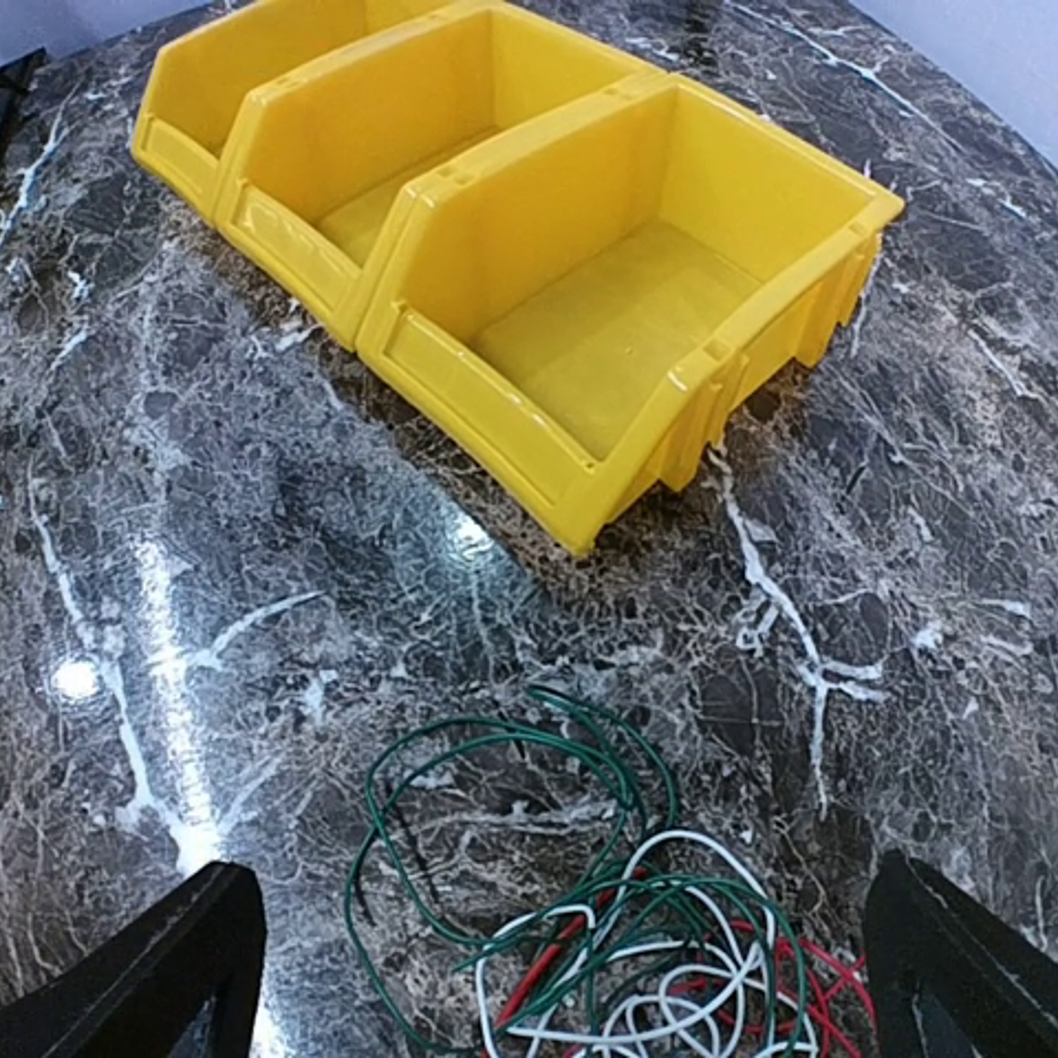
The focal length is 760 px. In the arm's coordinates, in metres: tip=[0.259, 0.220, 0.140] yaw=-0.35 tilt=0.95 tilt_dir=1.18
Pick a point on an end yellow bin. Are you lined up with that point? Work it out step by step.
End yellow bin: pixel (618, 265)
Spot straight below the gripper: (546, 911)
Offset right in the image ≈ 0.033 m
Offset up in the image ≈ 0.265 m
Image right, in the arm's axes = (cos(yaw), sin(yaw)) = (cos(-0.35), sin(-0.35)) = (0.939, -0.343)
Image up, in the arm's axes = (-sin(yaw), cos(yaw)) = (0.343, 0.939)
Move = offset right × image right + offset up × image up = 0.033 × (0.939, -0.343) + 0.265 × (0.343, 0.939) = (0.122, 0.238) m
Target = tip + move = (0.259, 0.220) + (0.122, 0.238) = (0.381, 0.458) m
Distance to move = √(0.122² + 0.238²) = 0.267 m
Lined up (within 0.02 m)? 0.267 ≥ 0.02, so no
